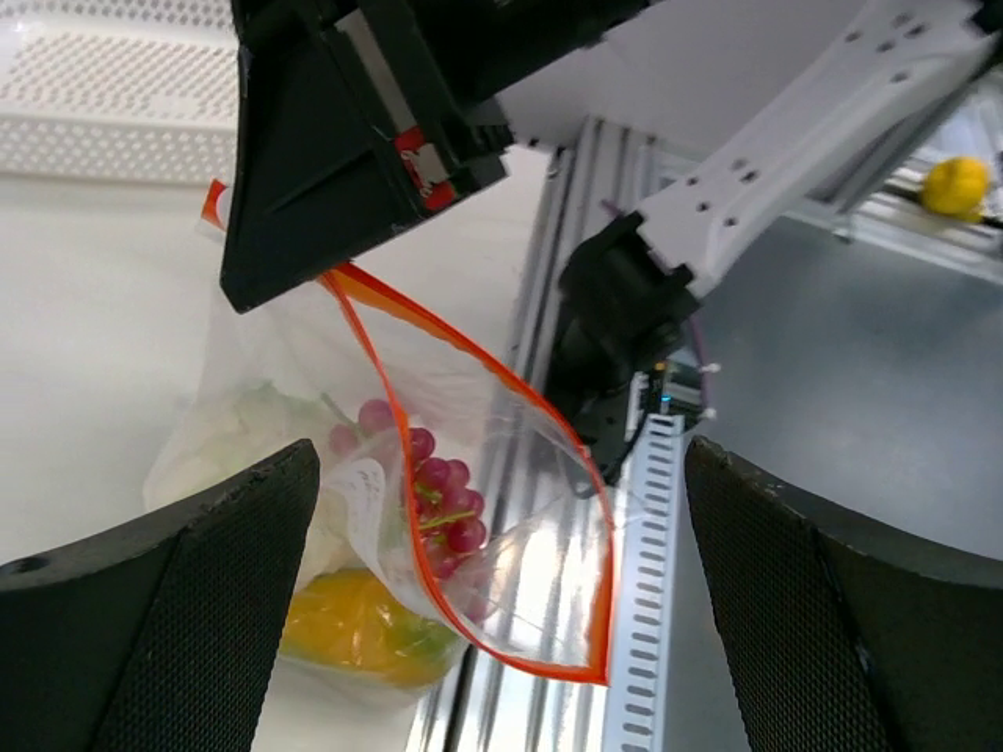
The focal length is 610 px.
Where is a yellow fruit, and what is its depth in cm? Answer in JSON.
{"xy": [956, 187], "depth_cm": 68.1}
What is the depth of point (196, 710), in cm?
9.3
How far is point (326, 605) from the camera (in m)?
0.32
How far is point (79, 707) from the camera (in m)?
0.07
